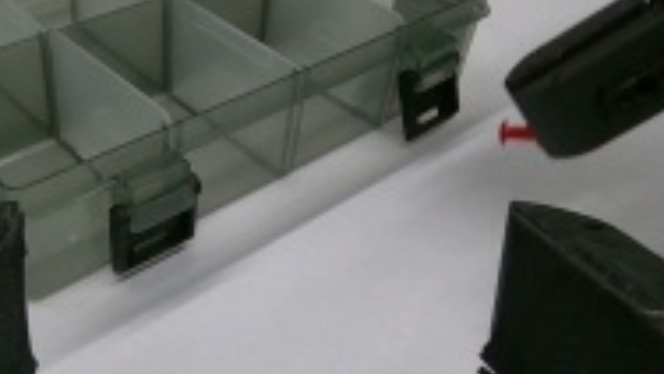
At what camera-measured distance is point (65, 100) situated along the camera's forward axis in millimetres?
241

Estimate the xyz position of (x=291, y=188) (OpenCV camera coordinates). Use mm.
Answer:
(-14, 1, 254)

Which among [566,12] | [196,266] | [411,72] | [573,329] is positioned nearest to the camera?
[573,329]

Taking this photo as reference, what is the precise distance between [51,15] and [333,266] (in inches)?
6.51

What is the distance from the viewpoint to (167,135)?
19.9 cm

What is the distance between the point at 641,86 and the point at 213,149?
0.365 ft

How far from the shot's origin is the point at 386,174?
269 millimetres

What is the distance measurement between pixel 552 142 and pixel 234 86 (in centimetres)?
10.1

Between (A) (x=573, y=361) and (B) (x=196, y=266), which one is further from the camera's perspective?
(B) (x=196, y=266)

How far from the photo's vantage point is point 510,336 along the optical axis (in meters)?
0.107

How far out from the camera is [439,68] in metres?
0.277

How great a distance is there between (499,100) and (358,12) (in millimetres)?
74

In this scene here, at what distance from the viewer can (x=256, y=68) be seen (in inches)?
9.70

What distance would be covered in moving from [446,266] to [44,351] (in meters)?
0.119

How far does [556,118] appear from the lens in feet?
0.695

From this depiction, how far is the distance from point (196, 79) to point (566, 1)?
21.1 centimetres

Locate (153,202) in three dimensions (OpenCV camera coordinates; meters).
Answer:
(-0.047, 0.004, 0.198)

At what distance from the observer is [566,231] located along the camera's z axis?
101 millimetres

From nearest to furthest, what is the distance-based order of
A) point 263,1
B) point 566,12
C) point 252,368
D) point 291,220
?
point 252,368 < point 291,220 < point 263,1 < point 566,12

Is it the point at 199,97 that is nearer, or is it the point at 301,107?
the point at 301,107

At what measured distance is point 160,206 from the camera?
20.0 centimetres

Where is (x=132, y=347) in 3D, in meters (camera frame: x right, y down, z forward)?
(-0.052, 0.042, 0.193)
